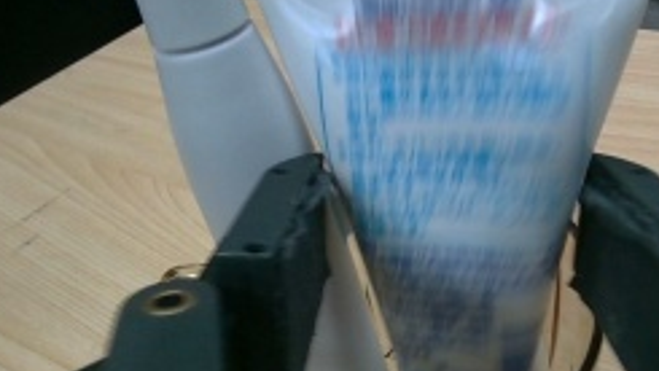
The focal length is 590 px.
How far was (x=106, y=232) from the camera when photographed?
0.315m

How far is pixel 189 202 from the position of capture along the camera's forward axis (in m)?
0.320

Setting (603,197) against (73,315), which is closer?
(603,197)

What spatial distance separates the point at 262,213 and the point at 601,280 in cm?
5.1

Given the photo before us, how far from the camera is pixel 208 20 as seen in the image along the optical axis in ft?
0.341

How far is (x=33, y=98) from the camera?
464 millimetres

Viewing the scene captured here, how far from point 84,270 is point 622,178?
26.8 centimetres

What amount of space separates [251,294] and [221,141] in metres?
0.040

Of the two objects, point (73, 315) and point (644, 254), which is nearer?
point (644, 254)

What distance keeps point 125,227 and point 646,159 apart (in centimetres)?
26.3

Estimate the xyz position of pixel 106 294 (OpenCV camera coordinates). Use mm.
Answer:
(-99, 49, 280)

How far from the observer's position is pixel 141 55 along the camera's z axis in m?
0.485

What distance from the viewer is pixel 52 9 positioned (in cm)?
124.2

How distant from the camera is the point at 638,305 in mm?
75

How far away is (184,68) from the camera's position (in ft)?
0.351

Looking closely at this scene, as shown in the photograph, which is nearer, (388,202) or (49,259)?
(388,202)

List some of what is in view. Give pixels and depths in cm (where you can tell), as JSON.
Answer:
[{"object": "tube", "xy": [453, 133]}, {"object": "handle", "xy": [203, 92], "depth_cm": 10.9}]

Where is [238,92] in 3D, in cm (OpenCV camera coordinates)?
(-1.5, -1.6, 10.1)
